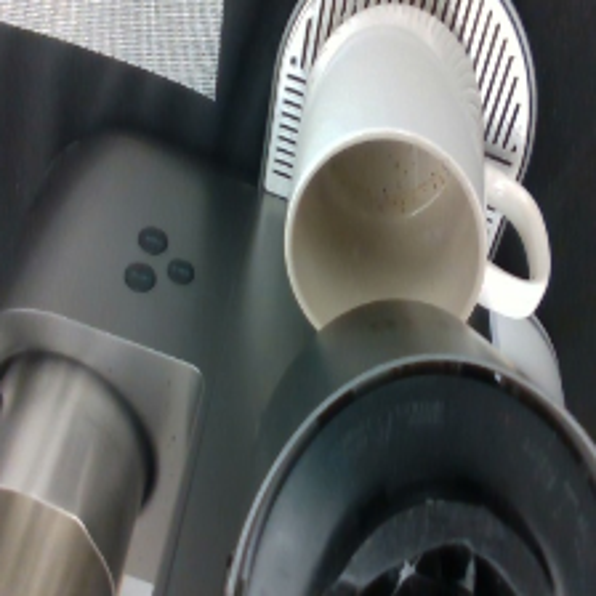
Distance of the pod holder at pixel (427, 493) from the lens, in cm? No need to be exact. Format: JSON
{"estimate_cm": 16}
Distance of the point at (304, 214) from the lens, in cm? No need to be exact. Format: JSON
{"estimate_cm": 34}
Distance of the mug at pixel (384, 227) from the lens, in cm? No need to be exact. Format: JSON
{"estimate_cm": 39}
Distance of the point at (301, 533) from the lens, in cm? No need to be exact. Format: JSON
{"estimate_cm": 17}
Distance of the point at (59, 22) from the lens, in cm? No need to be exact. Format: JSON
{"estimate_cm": 41}
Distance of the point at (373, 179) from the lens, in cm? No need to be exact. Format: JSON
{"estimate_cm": 39}
